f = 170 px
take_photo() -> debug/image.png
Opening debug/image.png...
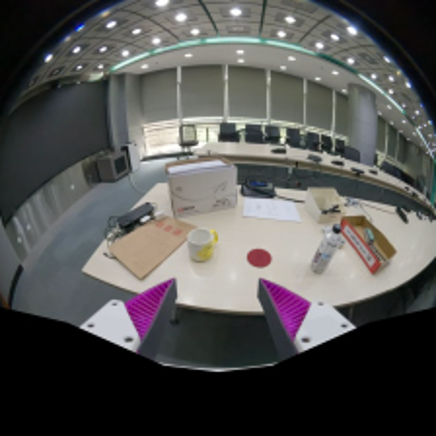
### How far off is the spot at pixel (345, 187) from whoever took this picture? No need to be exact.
About 2.9 m

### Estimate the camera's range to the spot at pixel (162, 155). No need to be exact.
About 4.9 m

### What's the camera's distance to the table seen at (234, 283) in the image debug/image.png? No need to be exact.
About 0.5 m

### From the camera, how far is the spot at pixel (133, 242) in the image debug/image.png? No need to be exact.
About 0.6 m

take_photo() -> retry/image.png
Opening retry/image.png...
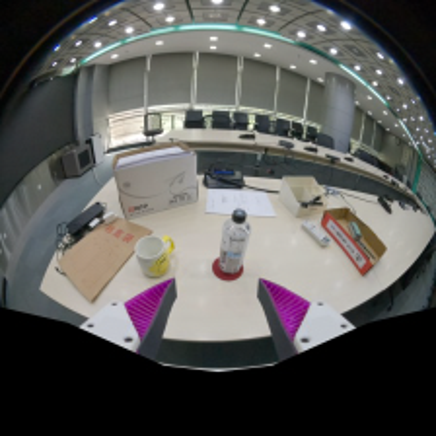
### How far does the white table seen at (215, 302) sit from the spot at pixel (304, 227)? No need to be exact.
About 0.5 m

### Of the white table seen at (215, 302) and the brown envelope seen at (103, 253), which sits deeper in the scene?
The brown envelope

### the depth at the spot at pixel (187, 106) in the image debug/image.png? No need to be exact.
About 4.4 m

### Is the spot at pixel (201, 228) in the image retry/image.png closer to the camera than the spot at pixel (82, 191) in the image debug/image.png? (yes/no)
Yes

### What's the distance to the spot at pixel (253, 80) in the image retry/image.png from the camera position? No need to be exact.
About 3.9 m

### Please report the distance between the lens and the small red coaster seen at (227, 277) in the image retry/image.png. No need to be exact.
About 0.5 m

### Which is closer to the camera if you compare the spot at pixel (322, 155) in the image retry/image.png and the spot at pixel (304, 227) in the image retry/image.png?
The spot at pixel (304, 227) in the image retry/image.png

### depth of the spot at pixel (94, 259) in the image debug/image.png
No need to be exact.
About 0.6 m

